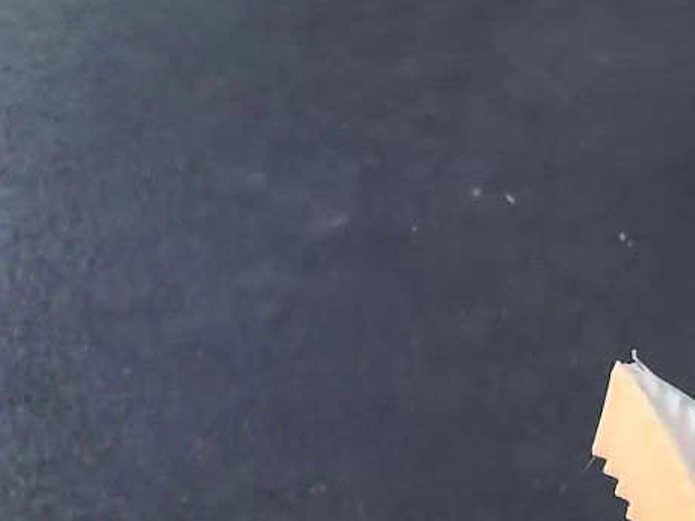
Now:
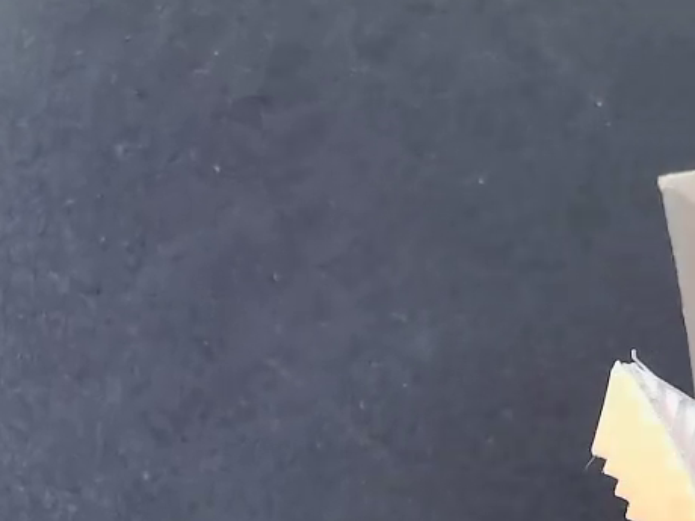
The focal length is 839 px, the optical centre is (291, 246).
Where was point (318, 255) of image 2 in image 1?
[537, 10]
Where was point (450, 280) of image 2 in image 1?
[619, 31]
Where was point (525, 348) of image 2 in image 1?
[669, 71]
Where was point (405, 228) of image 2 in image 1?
[589, 3]
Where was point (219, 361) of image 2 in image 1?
[478, 57]
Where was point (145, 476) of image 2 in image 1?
[430, 115]
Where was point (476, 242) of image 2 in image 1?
[634, 15]
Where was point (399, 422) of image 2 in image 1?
[593, 99]
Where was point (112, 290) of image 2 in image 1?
[407, 18]
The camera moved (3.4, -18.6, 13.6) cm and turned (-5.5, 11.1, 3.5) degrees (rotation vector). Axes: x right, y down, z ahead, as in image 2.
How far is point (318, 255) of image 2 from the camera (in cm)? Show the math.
Match in image 1: (537, 10)
Lens distortion: too large to triangulate
Depth: about 30.7 cm
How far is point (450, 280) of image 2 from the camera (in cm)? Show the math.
Match in image 1: (619, 31)
Lens distortion: too large to triangulate
Depth: about 30.6 cm
